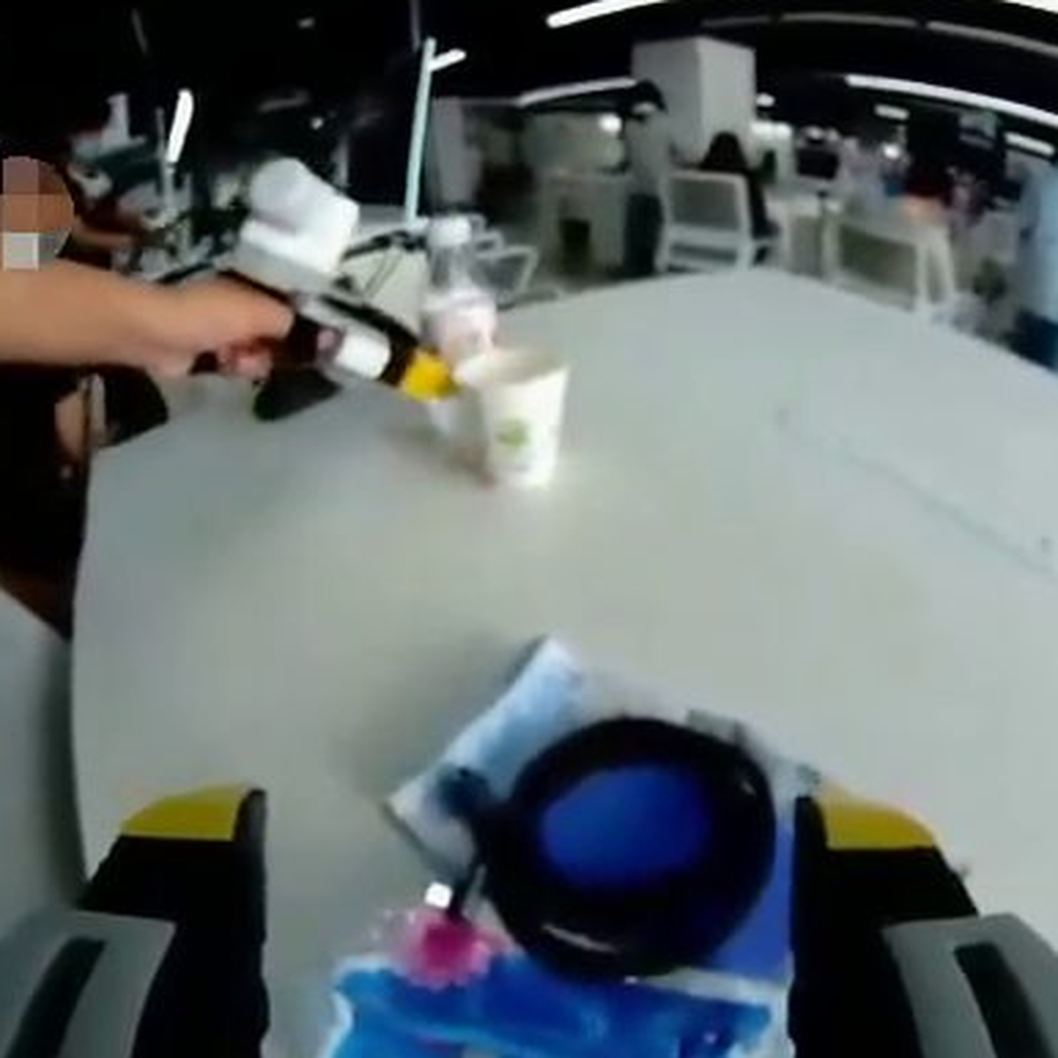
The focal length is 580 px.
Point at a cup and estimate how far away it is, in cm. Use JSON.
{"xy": [527, 445], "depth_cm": 38.0}
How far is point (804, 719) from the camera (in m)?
0.235
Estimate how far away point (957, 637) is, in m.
0.257
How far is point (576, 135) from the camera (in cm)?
360.1
